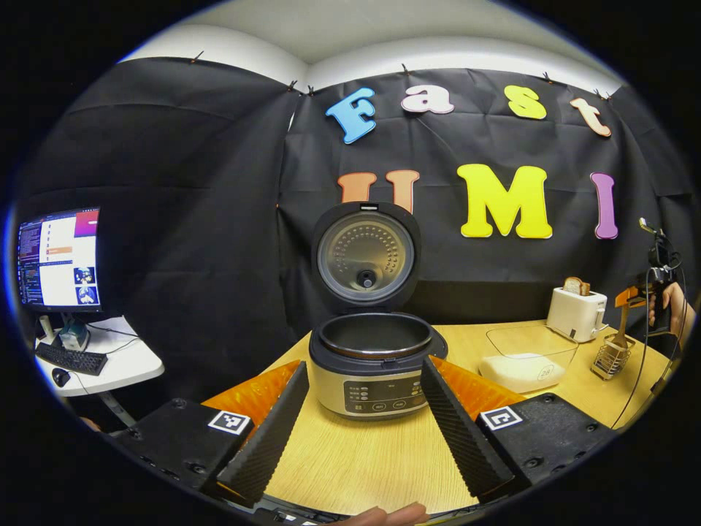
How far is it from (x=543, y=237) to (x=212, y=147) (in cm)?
122.2

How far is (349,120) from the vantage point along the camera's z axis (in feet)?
2.73

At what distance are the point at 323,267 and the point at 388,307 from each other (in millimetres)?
153

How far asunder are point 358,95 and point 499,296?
1123 mm

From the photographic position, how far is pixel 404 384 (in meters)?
0.24

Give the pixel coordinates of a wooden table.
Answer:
(368,453)

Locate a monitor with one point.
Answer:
(60, 259)

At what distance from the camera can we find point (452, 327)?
2.306 ft

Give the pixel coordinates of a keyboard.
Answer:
(70, 359)

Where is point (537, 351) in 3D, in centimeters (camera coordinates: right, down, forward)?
(47.6, 25.8, 40.7)

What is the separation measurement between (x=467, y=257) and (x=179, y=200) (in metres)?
1.00

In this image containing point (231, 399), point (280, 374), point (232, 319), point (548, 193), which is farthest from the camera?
point (232, 319)

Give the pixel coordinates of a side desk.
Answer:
(120, 365)

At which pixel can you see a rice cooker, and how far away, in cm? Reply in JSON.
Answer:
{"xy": [372, 365], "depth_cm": 25.5}

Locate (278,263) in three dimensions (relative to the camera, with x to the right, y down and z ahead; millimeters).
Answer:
(-297, 1, 924)

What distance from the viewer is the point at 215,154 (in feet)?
2.21

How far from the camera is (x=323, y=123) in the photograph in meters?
0.89

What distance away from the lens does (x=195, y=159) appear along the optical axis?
0.62 meters

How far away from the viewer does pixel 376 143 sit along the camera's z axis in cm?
78.9

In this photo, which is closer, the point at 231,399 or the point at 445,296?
the point at 231,399

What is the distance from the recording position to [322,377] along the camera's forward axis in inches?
10.52

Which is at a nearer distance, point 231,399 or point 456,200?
point 231,399
